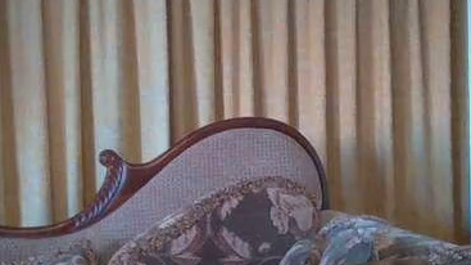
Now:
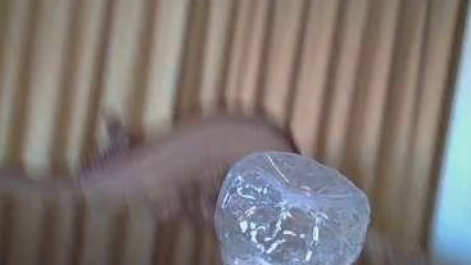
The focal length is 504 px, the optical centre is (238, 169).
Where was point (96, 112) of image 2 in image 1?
[89, 150]
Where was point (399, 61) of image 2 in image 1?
[398, 36]
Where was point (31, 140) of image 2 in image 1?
[25, 191]
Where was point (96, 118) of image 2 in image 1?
[90, 157]
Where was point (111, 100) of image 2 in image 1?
[102, 135]
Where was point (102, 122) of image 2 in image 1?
[96, 159]
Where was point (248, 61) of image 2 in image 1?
[240, 64]
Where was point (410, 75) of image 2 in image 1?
[412, 49]
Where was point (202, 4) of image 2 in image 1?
[180, 13]
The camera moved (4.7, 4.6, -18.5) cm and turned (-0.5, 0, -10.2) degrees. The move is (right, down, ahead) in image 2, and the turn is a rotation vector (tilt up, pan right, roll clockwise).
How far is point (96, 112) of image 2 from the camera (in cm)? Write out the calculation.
In image 1: (89, 150)
Lens distortion: small
Without the rotation = (89, 150) rotated by (0.5, 0, 10.2) degrees = (95, 120)
Parallax in y = 120 - 112 = 8 px, too small to triangulate
Estimated depth ≈ 246.3 cm
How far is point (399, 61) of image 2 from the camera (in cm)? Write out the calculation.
In image 1: (398, 36)
Lens distortion: small
Without the rotation = (398, 36) rotated by (0.5, 0, 10.2) degrees = (420, 62)
Parallax in x = 420 - 399 = 21 px
Pixels from centre = 420 - 238 = 182 px
Depth = (focal length × move right - pixels from centre × move ahead) / parallax = (504 × 4.7 - 182 × (-18.5)) / 21 = (2368.8 - (-3367)) / 21 = 5735.8 / 21 = 273.1 cm
